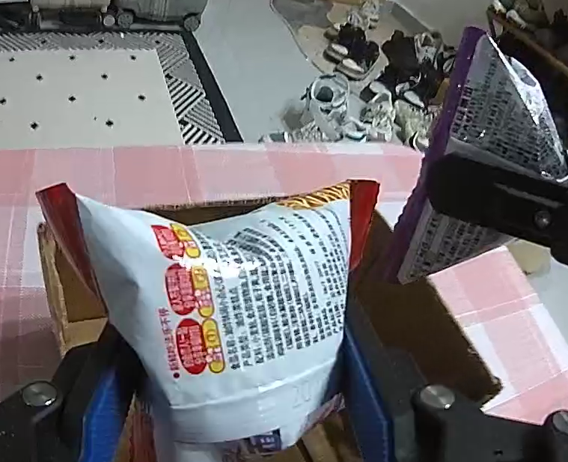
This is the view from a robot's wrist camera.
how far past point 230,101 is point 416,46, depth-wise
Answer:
About 0.59 m
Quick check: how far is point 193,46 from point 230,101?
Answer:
About 0.42 m
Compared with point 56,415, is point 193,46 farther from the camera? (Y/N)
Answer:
Y
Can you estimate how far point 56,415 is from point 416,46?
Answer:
About 2.53 m
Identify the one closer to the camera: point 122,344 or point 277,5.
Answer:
Point 122,344
